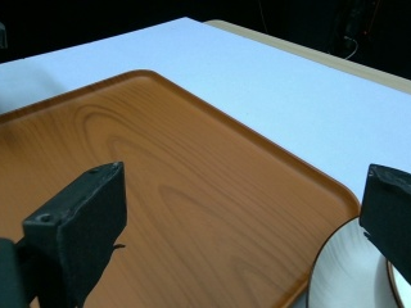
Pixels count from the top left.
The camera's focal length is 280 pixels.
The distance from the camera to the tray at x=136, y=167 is 11.5 inches.
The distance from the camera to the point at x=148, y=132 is 13.3 inches.
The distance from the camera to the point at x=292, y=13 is 56.9 inches.
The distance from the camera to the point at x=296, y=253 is 8.2 inches.
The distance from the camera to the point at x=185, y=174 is 11.1 inches.
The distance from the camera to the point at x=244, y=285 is 7.6 inches.
